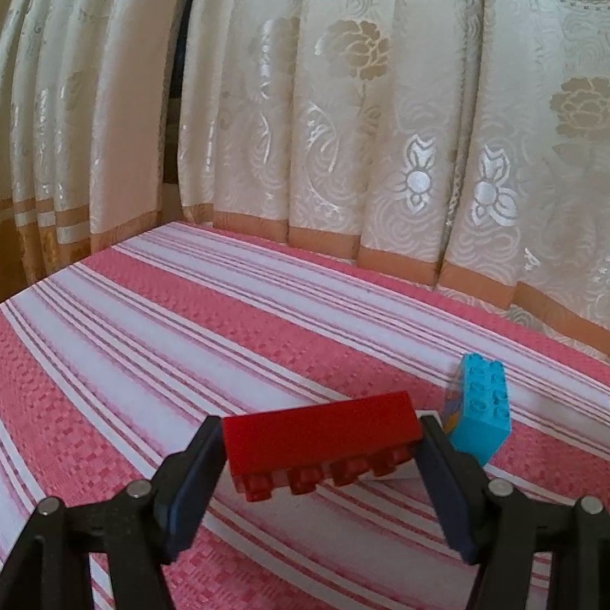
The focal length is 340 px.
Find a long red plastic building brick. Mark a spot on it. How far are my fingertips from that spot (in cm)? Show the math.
Where the fingertips would meet: pixel (319, 423), depth: about 13.1 cm
Long red plastic building brick: pixel (343, 439), depth: about 9.9 cm
Forward = object depth - fingertip depth = 9.9 - 13.1 = -3.2 cm
Right of the fingertips: about 0.7 cm
Down from the fingertips: about -0.3 cm
Distance = sqrt(forward^2 + right^2 + down^2) = sqrt((-3.2)^2 + 0.7^2 + (-0.3)^2) = 3.3 cm
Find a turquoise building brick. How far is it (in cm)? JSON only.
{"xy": [477, 424], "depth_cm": 16.4}
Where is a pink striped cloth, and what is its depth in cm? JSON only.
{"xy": [67, 392], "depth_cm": 18.0}
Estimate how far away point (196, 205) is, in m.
0.46
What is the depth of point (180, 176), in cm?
43.3
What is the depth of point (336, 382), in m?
0.23
